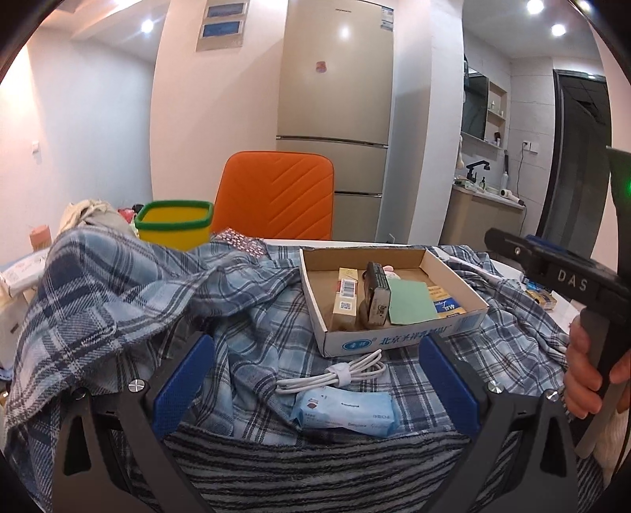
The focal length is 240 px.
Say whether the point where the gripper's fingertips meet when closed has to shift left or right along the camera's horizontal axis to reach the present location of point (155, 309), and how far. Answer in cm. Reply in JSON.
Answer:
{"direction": "left", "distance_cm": 9.0}

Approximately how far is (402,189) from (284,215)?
3.265 ft

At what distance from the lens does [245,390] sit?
0.600 feet

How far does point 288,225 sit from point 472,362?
56.1 cm

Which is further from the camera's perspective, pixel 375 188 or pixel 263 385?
pixel 375 188

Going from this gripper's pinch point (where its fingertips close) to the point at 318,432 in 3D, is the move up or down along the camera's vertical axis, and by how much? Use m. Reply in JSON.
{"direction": "down", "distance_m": 0.093}

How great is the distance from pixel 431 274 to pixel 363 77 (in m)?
0.954

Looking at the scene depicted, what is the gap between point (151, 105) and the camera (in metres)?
1.091

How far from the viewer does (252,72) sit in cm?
112.9

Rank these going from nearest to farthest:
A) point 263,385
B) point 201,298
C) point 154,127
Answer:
1. point 263,385
2. point 201,298
3. point 154,127

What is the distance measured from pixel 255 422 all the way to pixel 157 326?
0.122 m

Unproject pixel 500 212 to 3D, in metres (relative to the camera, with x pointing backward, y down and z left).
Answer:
(-1.291, -0.355, -1.289)

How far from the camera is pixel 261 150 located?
1.384m

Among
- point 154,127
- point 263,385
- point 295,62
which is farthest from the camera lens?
point 154,127

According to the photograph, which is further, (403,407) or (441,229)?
(441,229)

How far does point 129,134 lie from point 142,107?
1.389 feet

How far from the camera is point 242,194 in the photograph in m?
0.668

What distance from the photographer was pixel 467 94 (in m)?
1.226

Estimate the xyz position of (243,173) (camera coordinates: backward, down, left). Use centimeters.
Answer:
(-65.5, -26.3, 20.8)

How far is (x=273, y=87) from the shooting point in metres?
1.201

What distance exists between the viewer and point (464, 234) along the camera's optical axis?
1.343 meters

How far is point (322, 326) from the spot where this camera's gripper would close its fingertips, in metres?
0.099

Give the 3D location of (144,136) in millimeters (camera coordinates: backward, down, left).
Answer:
(-2305, -1693, 2273)

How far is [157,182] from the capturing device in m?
1.371

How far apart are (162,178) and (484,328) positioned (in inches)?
71.87

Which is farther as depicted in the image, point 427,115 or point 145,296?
point 427,115

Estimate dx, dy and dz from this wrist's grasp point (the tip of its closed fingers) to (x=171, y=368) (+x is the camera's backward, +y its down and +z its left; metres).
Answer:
(0.058, 0.004, 0.053)
